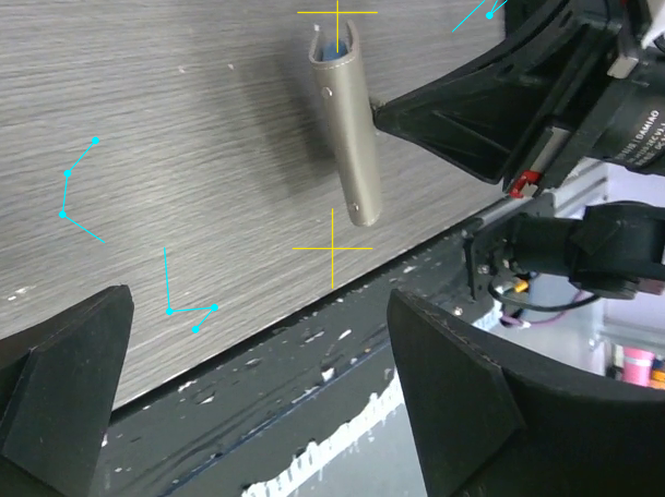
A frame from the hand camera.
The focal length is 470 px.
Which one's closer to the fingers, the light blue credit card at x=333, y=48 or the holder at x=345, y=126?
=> The holder is nearer.
